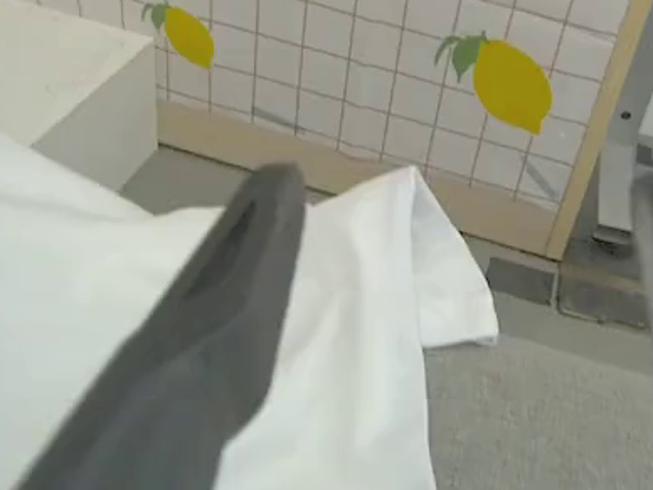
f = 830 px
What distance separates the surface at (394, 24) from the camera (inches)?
It's roughly 30.1 inches from the lens.

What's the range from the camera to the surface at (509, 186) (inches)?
Approximately 33.2 inches.

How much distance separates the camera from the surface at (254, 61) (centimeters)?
The depth is 84.8 centimeters.

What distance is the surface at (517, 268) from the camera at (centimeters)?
Close to 89.3 centimeters.

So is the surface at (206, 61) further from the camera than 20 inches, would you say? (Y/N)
Y.

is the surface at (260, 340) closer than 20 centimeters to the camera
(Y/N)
Y.

